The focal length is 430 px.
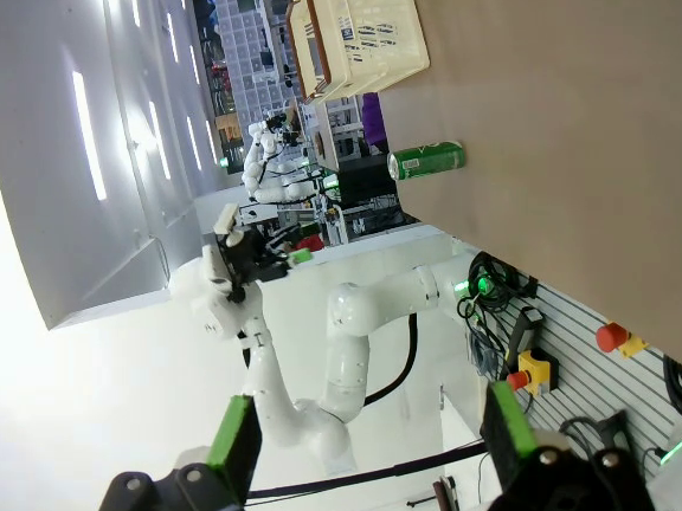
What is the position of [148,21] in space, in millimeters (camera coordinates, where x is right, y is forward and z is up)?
(-2556, 4708, 3134)

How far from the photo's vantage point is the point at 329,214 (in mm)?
3088

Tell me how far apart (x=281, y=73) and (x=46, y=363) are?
6.13 m

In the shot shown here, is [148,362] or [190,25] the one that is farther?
[190,25]

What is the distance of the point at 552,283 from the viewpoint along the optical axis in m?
0.56

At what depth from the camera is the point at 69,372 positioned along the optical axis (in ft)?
6.30

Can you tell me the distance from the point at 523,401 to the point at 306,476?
179.2 cm

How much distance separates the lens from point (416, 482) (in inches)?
92.05

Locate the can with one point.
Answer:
(424, 160)

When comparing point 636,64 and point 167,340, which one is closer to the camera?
point 636,64

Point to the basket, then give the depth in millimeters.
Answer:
(356, 23), 707 millimeters

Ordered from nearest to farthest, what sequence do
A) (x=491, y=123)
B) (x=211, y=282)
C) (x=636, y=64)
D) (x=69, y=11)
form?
1. (x=636, y=64)
2. (x=491, y=123)
3. (x=211, y=282)
4. (x=69, y=11)

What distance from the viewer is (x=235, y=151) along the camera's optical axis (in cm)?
770.7

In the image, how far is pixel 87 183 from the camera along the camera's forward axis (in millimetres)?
2743

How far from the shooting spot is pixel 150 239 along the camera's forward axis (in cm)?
401.8

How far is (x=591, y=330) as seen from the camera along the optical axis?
0.65 m

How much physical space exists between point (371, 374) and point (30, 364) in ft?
6.26

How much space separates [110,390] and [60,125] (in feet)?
5.89

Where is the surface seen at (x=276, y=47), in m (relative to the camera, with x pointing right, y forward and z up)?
(-1.070, 6.505, 3.471)
